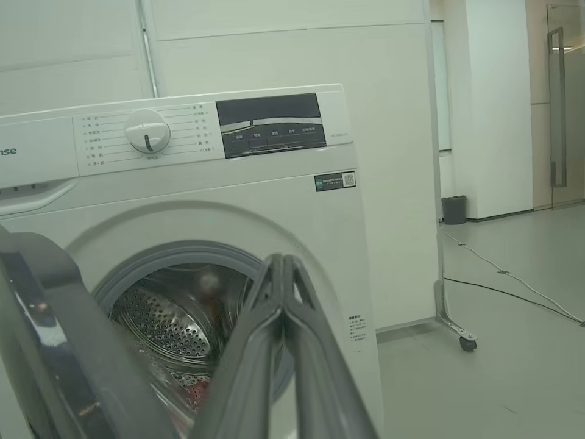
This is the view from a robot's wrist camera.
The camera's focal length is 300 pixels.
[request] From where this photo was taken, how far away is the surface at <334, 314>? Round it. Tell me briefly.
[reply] 19 inches or so.
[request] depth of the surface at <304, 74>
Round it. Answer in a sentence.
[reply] That's 39 inches.
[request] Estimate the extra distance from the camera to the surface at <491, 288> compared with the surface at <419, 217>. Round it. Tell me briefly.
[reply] 18 inches, approximately.
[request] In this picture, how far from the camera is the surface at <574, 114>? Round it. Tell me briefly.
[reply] Close to 119 inches.
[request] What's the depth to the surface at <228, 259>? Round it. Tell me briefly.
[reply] Close to 18 inches.
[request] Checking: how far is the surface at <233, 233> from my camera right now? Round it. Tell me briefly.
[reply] Depth: 17 inches.
